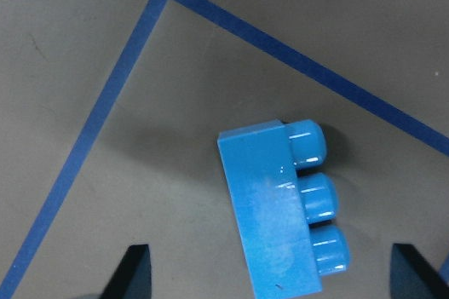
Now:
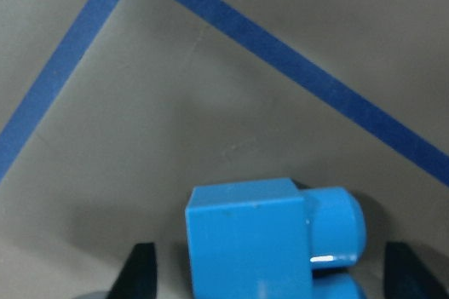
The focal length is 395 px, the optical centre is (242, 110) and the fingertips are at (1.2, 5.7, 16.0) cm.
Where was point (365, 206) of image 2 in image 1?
[325, 130]
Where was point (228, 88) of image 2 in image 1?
[234, 65]
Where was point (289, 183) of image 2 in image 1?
[278, 122]
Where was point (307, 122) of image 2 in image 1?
[285, 82]
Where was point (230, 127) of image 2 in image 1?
[237, 90]
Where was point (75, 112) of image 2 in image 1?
[139, 88]
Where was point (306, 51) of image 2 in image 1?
[281, 38]
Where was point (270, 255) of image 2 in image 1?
[269, 160]
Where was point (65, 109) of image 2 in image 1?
[133, 87]
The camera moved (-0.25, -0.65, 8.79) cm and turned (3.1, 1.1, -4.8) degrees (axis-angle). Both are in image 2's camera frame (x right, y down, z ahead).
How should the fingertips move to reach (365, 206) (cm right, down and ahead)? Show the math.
In image 1: (325, 130)
Lens distortion: small
Without the rotation = (325, 130) rotated by (-3.1, -1.1, 4.8) degrees = (315, 158)
Disparity in x = 315 - 365 = -50 px
Pixels from centre = 315 - 242 = 73 px
Depth = (focal length × move right - pixels from centre × move ahead) / disparity = (395 × (-0.25) - 73 × 8.79) / (-50) = (-98.75 - 641.67) / (-50) = -740.42 / (-50) = 14.8 cm
Right of the camera = (x - centre x) × depth / focal length = (365 - 242) × 14.8 / 395 = 4.6 cm
Down from the camera = (y - centre y) × depth / focal length = (206 - 110) × 14.8 / 395 = 3.6 cm
From the fingertips = (right, down, depth) - fingertips = (4.6, 3.6, 14.8) - (1.2, 5.7, 16.0) = (3.4, -2.1, -1.2) cm
Would closing now pinch that exact spot? no
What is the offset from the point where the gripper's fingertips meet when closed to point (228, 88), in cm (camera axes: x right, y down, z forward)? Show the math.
In image 1: (234, 65)
Lens distortion: small
Without the rotation = (234, 65) rotated by (-3.1, -1.1, 4.8) degrees = (229, 86)
Disparity in y = 86 - 88 = -2 px, too small to triangulate
Depth ≈ 15.1 cm
Right of the camera = (x - centre x) × depth / focal length = (228 - 242) × 15.1 / 395 = -0.5 cm
Down from the camera = (y - centre y) × depth / focal length = (88 - 110) × 15.1 / 395 = -0.8 cm
From the fingertips = (right, down, depth) - fingertips = (-0.5, -0.8, 15.1) - (1.2, 5.7, 16.0) = (-1.7, -6.5, -0.9) cm
Would closing now pinch that exact spot? no
